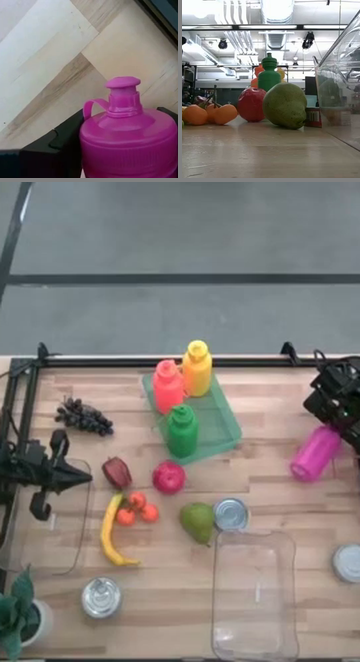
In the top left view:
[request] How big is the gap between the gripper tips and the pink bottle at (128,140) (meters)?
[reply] 0.045 meters
